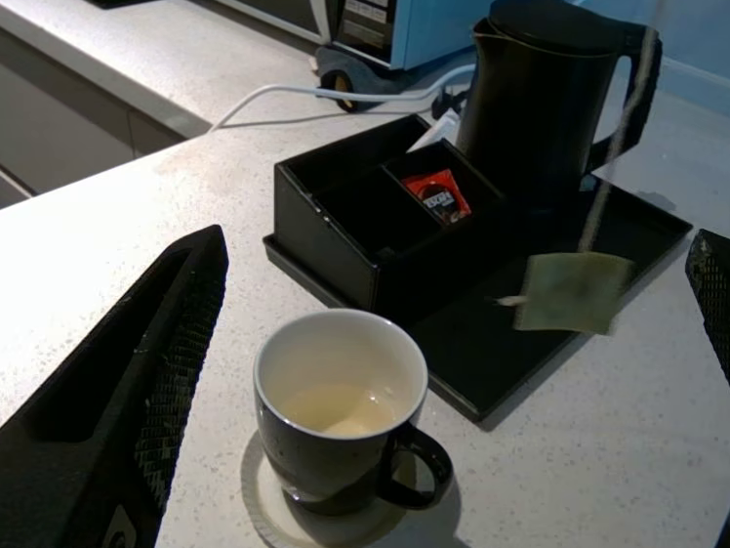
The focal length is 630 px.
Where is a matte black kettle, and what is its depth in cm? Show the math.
Location: (550, 46)
Endpoints: (527, 204), (577, 7)
Apparent span = √((577 - 527)² + (204 - 7)²) = 203 px
Real span ≈ 17.2 cm
Depth = focal length × real span / apparent span = 630 × 17.2 / 203 = 53.4 cm
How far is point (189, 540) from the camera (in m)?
0.355
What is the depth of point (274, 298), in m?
0.511
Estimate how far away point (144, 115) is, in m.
0.810
